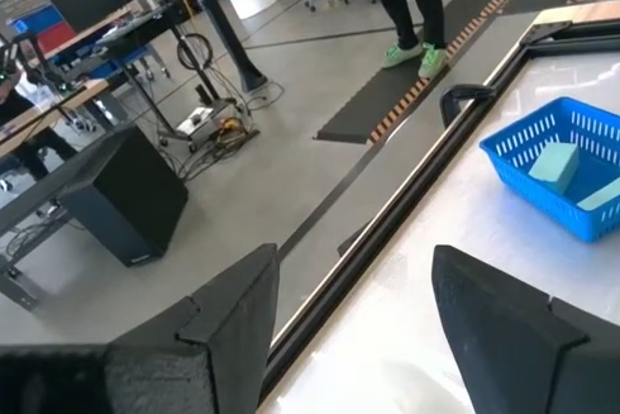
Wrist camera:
To line up with the gripper, the blue block near (553, 169) should be shifted sideways, as seen in the image, to the left.
The direction the blue bin near (618, 143) must move sideways to be horizontally centred in the image is left.
